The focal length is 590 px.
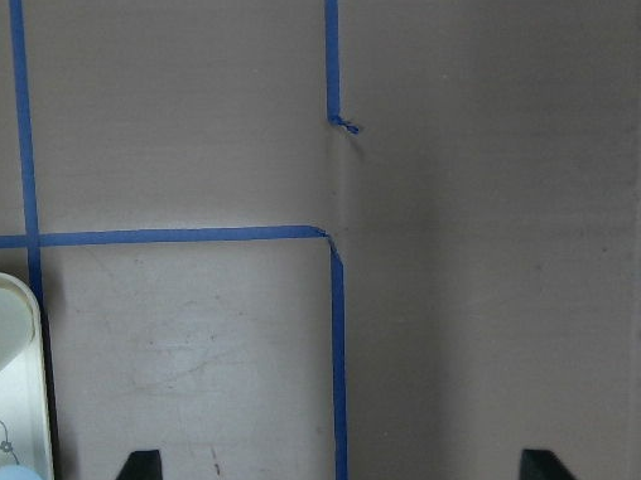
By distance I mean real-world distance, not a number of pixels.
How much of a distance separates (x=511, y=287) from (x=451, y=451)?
0.471 ft

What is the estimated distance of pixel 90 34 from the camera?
0.444 metres

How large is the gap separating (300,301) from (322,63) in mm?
186

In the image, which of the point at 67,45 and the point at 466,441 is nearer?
the point at 67,45

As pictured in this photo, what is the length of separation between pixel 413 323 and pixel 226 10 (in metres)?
0.283

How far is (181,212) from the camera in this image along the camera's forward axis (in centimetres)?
45.8

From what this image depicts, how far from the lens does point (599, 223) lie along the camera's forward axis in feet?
1.542

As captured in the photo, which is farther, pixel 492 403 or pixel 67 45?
pixel 492 403

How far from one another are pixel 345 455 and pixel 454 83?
0.310m

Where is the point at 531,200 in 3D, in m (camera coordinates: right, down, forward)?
(0.166, -0.031, 0.467)

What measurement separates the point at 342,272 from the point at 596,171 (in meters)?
0.213

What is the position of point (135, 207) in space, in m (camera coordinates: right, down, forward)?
(-0.145, -0.026, 0.457)

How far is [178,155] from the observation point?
454 millimetres

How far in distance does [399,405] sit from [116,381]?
231mm

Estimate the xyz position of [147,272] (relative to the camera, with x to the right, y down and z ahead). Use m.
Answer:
(-0.138, 0.026, 0.461)

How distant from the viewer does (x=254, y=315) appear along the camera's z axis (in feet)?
1.530

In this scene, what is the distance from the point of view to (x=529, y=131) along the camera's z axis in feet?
1.516

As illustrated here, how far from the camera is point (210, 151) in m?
0.455

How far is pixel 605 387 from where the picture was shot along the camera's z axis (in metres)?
0.481

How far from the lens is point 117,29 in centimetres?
44.5
